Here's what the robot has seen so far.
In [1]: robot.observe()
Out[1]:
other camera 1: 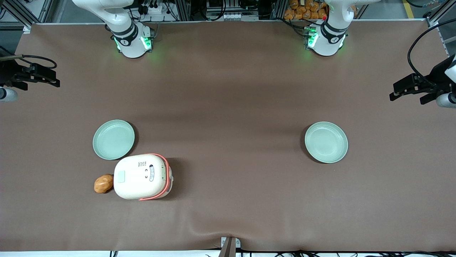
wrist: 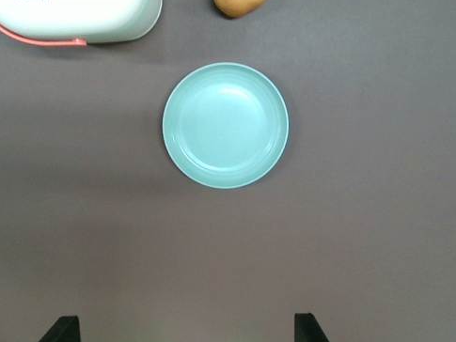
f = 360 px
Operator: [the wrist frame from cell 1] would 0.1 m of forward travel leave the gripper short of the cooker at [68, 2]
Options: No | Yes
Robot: Yes
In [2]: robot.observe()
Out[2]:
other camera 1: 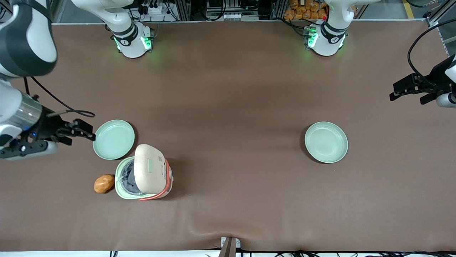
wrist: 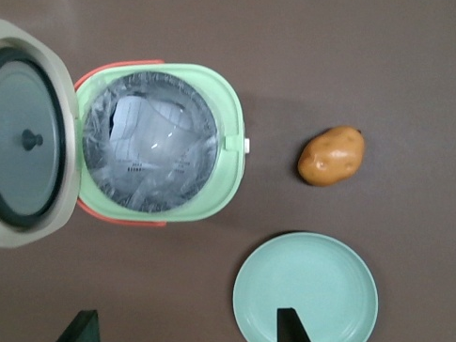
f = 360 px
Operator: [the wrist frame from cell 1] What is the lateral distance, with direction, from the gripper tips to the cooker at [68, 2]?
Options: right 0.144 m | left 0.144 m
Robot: left 0.144 m
